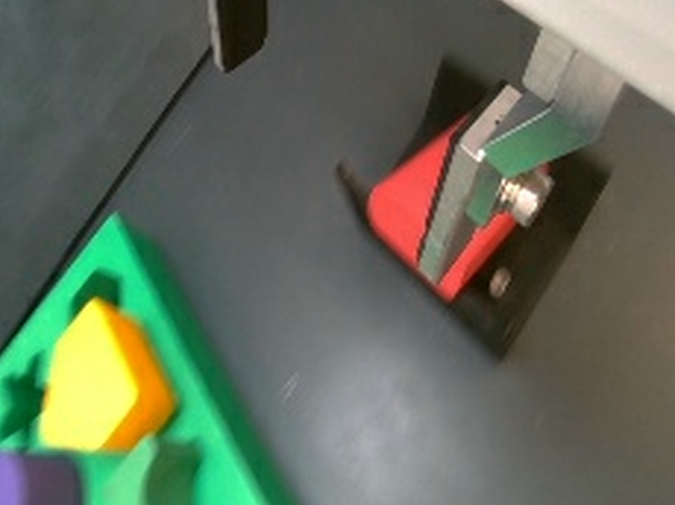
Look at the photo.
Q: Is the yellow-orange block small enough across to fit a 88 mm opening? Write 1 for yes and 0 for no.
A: 1
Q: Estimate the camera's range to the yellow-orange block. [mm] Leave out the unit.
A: 263
